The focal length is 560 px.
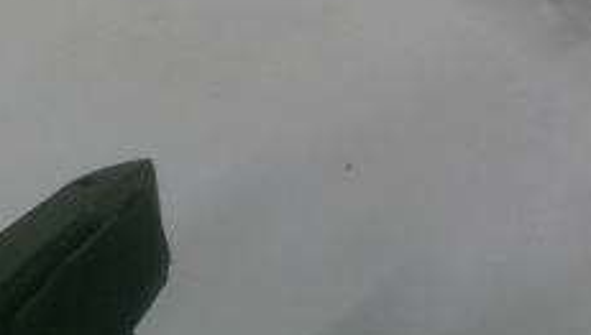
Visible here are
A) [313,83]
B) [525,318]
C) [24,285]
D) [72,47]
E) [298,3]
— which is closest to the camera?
[24,285]

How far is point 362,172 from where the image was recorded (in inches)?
6.22

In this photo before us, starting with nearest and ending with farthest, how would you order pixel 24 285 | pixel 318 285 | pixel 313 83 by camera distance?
pixel 24 285, pixel 318 285, pixel 313 83

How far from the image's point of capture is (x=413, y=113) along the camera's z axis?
0.538 feet

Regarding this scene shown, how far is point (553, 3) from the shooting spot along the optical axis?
0.565ft

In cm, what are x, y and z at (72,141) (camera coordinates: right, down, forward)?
(-7.4, -0.9, 19.9)

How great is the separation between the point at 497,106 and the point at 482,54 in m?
0.021

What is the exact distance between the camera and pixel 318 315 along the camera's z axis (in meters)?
0.139

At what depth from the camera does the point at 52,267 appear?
0.232ft

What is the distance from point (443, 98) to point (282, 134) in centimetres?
5.1

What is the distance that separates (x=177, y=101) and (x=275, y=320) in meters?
0.088

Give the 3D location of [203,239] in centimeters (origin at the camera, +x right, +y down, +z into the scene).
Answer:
(-2.5, 2.0, 16.2)

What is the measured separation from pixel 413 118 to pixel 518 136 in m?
0.031

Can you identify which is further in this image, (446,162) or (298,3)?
(298,3)

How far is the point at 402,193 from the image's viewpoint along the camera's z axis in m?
0.150

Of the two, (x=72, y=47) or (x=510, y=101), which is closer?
(x=510, y=101)

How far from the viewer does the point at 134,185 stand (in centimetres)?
8.8

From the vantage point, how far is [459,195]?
0.476ft

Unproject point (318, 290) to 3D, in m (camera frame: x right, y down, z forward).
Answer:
(0.006, 0.031, 0.142)

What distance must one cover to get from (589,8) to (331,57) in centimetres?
8.6

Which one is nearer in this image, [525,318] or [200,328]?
[525,318]

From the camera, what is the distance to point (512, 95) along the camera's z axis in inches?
6.18
